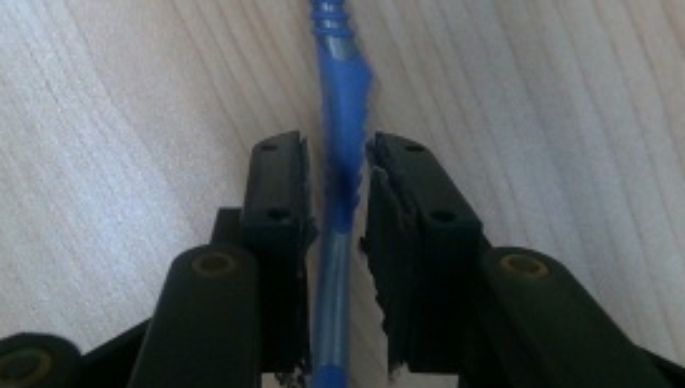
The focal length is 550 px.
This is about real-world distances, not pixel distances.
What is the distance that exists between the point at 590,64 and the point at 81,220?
12.4 centimetres

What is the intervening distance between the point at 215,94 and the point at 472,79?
0.195 ft

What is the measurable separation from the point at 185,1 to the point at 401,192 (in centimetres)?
6.7

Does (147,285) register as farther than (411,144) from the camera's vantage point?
Yes

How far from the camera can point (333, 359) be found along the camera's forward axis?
0.359 ft

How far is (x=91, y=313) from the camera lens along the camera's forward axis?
0.12 m

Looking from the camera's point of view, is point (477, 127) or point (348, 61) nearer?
point (348, 61)

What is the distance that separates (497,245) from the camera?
138 mm

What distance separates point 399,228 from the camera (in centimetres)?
8.2

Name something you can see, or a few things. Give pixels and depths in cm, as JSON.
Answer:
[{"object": "slim grey-and-blue handle", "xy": [346, 94], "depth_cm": 9.8}]

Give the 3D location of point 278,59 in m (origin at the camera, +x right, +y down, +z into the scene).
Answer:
(-0.015, -0.031, 0.121)

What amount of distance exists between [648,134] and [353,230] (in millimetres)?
78

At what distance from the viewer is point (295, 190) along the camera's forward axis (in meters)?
0.09

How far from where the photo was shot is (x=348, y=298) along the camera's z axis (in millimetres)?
127

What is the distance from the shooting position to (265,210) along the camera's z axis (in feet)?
0.26

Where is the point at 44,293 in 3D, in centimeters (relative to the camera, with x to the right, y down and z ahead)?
(-7.0, 2.3, 12.2)

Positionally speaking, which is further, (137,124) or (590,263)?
(590,263)

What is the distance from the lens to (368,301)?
13.6 cm
